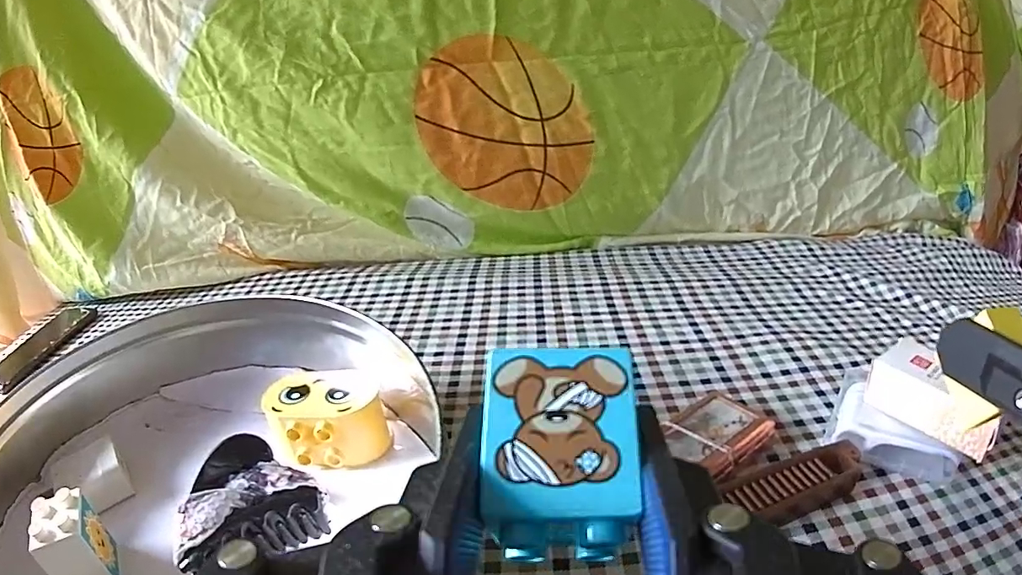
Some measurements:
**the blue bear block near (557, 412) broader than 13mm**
yep

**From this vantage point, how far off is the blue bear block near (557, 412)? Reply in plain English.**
Seen from the camera, the blue bear block near (557, 412) lies at a depth of 10.3cm.

